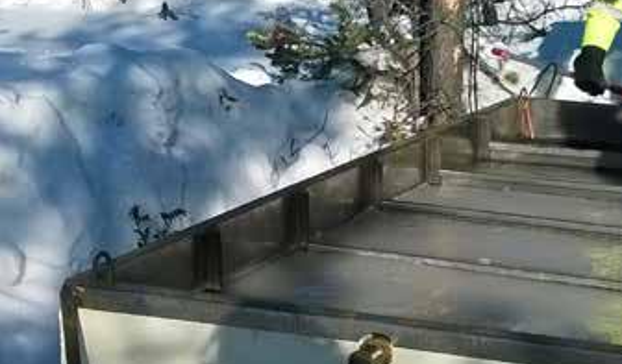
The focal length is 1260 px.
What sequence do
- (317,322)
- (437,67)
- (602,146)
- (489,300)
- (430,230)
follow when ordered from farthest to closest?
(437,67)
(602,146)
(430,230)
(489,300)
(317,322)

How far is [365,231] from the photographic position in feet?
14.1

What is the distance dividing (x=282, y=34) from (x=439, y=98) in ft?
2.98

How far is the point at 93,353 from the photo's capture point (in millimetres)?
2865

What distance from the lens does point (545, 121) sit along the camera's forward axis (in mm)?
5723

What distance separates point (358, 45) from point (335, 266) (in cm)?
280

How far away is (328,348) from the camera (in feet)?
8.59

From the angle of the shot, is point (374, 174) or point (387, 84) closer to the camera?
point (374, 174)

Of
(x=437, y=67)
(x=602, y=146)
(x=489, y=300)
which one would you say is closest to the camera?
(x=489, y=300)

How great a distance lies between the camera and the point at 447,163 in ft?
16.8

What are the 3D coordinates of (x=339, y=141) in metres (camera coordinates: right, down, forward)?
(0.16, -0.23, 7.09)

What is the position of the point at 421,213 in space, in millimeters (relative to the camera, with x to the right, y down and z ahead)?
(397, 113, 4535)

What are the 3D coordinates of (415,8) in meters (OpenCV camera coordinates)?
(0.56, -0.93, 6.73)

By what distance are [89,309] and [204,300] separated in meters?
0.29

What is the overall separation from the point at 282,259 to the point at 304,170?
9.66 ft

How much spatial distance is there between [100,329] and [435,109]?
4.09 m

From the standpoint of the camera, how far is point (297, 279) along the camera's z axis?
12.3ft

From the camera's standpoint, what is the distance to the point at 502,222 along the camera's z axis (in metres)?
4.42

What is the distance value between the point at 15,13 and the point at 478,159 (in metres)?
5.74

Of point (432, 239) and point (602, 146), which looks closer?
point (432, 239)

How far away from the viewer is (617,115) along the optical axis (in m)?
5.53

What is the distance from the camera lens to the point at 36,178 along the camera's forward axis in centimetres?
535

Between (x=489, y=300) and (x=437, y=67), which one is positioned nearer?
(x=489, y=300)
